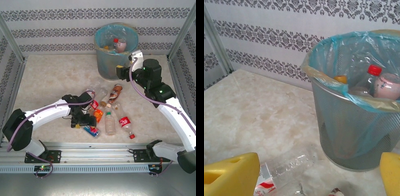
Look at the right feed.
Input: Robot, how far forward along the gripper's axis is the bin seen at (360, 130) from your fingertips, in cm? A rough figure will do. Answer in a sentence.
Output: In the gripper's forward direction, the gap from the tips to the bin seen at (360, 130) measures 18 centimeters.
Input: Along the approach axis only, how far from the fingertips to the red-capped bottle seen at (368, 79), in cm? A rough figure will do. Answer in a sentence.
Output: Measured along the approach axis, the fingertips are short of the red-capped bottle seen at (368, 79) by 30 centimeters.
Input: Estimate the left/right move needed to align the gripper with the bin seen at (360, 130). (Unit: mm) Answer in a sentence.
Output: The TCP must translate sideways to align with the bin seen at (360, 130), by 77 millimeters right.
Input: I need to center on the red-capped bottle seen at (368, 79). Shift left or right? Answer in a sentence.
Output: To reach the red-capped bottle seen at (368, 79), the hand has to go right.
